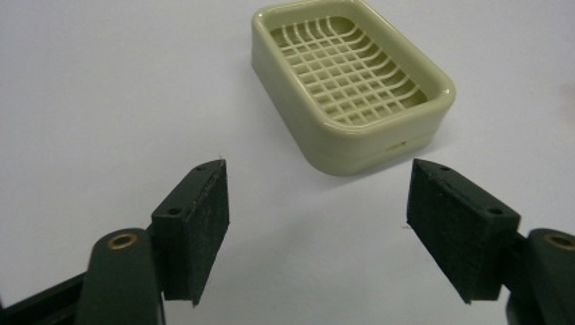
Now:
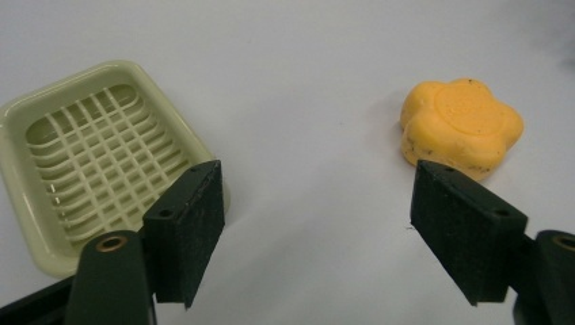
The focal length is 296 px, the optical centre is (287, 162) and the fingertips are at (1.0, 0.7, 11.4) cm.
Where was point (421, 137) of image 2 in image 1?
out of view
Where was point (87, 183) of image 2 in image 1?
[322, 83]
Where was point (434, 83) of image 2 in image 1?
out of view
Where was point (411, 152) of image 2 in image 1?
out of view
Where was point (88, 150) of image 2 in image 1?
[318, 60]
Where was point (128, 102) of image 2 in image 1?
[343, 32]
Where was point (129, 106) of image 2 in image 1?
[345, 35]
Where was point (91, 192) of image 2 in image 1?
[326, 90]
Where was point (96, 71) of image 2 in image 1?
out of view
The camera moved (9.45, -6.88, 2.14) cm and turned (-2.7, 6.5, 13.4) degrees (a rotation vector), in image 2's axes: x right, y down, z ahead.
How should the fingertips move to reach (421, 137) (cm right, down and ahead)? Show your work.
In image 1: out of view, so can't triangulate
Depth ≈ 16.1 cm
Right of the camera = (x - centre x) · depth / focal length = (421 - 287) · 16.1 / 296 = 7.3 cm
Down from the camera = (y - centre y) · depth / focal length = (137 - 162) · 16.1 / 296 = -1.4 cm
Offset = (right, down, depth) - fingertips = (7.3, -1.4, 16.1) - (1.0, 0.7, 11.4) = (6.3, -2.1, 4.7) cm
If I closed now, would that point be between the fingertips? no
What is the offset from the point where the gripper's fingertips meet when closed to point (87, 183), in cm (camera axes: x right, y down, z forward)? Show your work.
In image 1: (322, 83)
Lens distortion: small
Without the rotation = (322, 83) rotated by (2.7, -6.5, -13.4) degrees = (268, 66)
Disparity in x = 268 - 87 = 181 px
Pixels from centre = 268 - 287 = -19 px
Depth = (focal length · move right - pixels from centre · move ahead) / disparity = (296 · 9.45 - (-19) · 2.14) / 181 = (2797.2 - (-40.66)) / 181 = 2837.86 / 181 = 15.7 cm
Right of the camera ≈ -10.8 cm
Down from the camera ≈ 1.1 cm
Offset = (right, down, depth) - fingertips = (-10.8, 1.1, 15.7) - (1.0, 0.7, 11.4) = (-11.8, 0.4, 4.3) cm
If I closed now, would that point be between the fingertips? no
